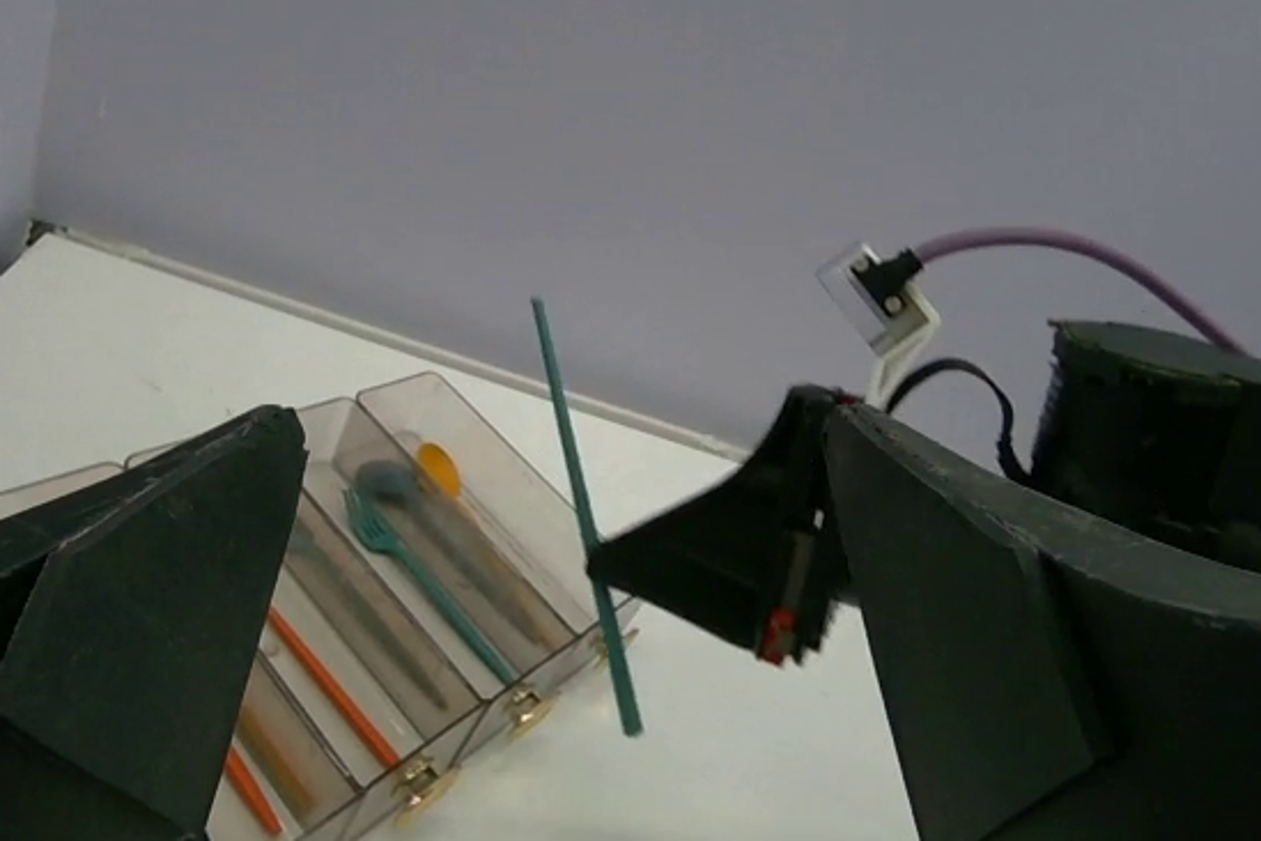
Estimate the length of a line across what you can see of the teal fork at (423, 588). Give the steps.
Real size ≈ 15.2 cm
Edges: (344, 490), (487, 668)
Size in pixels = √((487 − 344)² + (668 − 490)²) = 228 px
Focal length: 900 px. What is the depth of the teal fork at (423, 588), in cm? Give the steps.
Depth = focal length × real size / size in pixels = 900 × 15.2 / 228 = 60.0 cm
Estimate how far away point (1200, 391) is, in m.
0.26
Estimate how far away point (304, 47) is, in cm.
65.7
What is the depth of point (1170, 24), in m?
0.67
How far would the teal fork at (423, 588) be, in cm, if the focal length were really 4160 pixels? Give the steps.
Depth = focal length × real size / size in pixels = 4160 × 15.2 / 228 = 277.3 cm
